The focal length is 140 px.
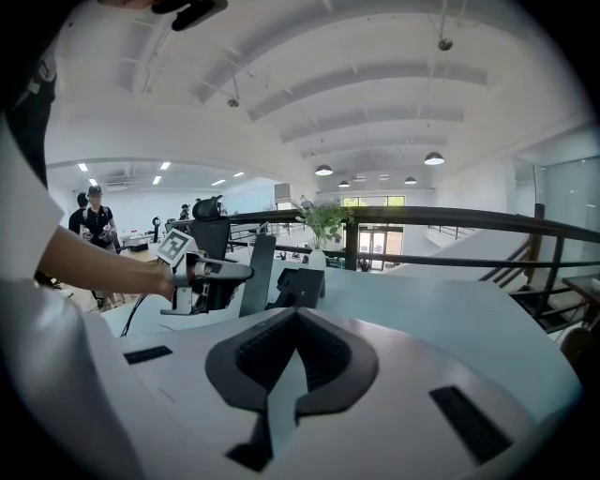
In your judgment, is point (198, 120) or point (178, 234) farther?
point (198, 120)

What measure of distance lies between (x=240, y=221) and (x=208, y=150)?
308.3 cm

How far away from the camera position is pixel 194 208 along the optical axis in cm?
93.1

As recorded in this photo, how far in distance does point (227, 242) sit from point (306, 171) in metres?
6.134

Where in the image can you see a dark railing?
[451,217]

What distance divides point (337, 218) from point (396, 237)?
8011 millimetres

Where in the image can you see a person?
(91,220)

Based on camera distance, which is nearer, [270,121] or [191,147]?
[191,147]

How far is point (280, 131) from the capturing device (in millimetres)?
4072

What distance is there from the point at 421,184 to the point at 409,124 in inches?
126.93

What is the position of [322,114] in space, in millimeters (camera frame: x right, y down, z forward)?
(642, -3431, 3193)

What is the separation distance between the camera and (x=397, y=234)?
22.020ft

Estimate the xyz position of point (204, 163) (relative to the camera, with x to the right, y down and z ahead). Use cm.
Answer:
(-228.0, -178.2, 279.8)

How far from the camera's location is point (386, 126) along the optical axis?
121.95 inches

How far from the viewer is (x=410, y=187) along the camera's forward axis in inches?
210.38

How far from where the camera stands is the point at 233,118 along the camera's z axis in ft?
9.082

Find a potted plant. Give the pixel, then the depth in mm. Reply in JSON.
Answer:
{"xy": [322, 225], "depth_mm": 495}

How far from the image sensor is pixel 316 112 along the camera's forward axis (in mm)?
3072

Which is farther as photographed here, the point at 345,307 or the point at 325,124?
the point at 325,124

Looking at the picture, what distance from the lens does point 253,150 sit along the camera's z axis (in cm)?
369.4

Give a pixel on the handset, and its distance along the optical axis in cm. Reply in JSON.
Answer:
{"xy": [255, 275], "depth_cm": 26.3}
